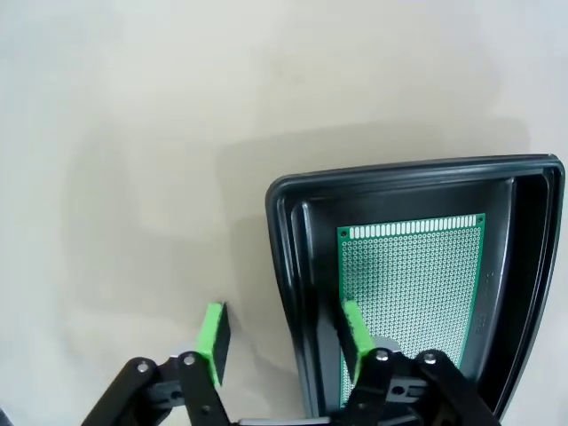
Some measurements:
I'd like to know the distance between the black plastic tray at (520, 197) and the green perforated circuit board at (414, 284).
75 millimetres
